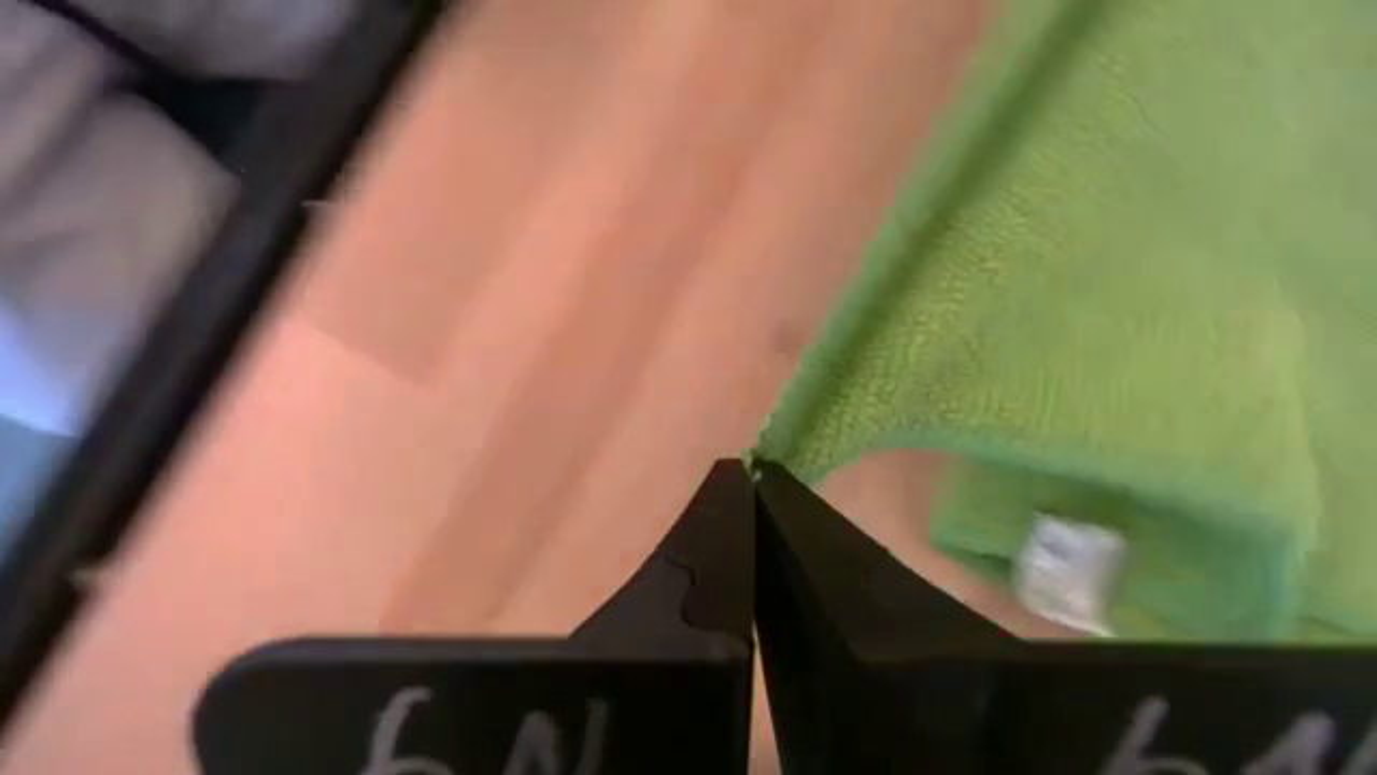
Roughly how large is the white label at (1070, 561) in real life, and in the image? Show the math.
Actual span ≈ 2.2 cm
Endpoints: (1058, 621), (1078, 522)
Apparent span = √((1078 − 1058)² + (621 − 522)²) = 101 px
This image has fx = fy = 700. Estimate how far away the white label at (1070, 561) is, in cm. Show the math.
Depth = focal length × actual span / apparent span = 700 × 2.2 / 101 = 15.2 cm
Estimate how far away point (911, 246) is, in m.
0.158
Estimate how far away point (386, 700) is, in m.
0.035
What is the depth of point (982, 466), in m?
0.159
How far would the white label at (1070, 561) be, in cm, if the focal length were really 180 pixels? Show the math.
Depth = focal length × actual span / apparent span = 180 × 2.2 / 101 = 3.9 cm
